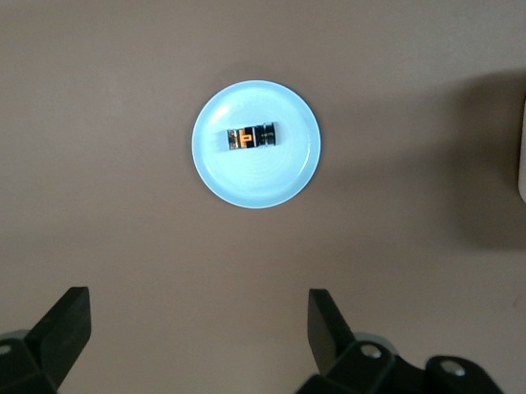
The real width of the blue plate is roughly 7.4 inches.
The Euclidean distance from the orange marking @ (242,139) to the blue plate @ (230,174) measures 2.5 inches.
